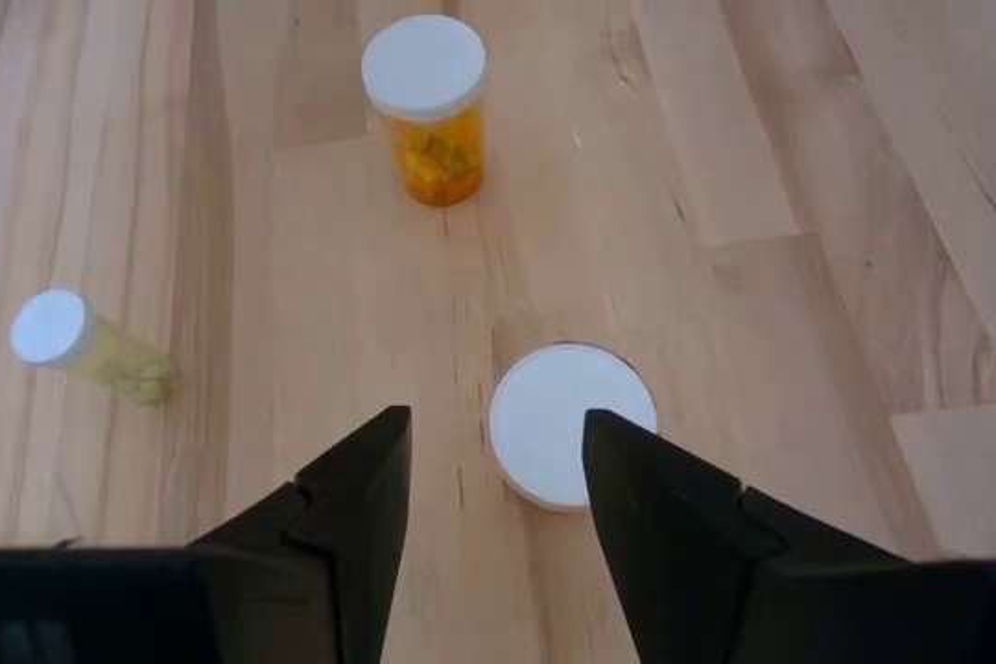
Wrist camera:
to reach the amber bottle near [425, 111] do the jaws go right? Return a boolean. False
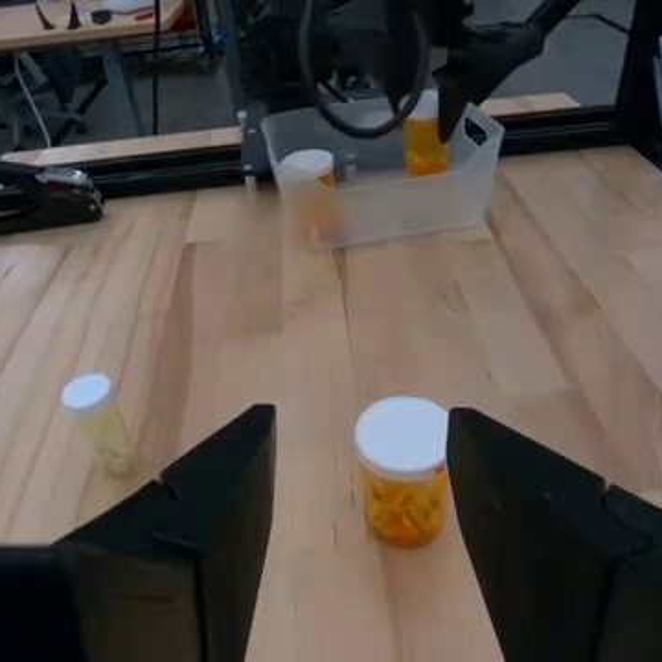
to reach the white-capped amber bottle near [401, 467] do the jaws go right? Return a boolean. True
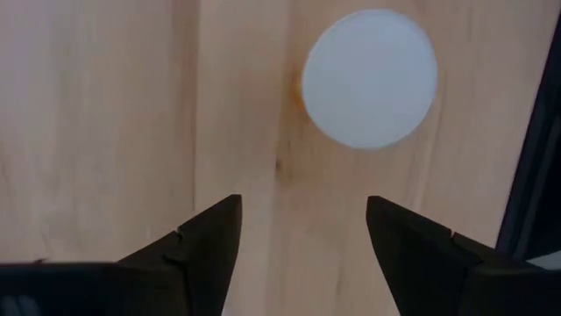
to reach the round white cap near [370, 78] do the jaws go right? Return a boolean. True
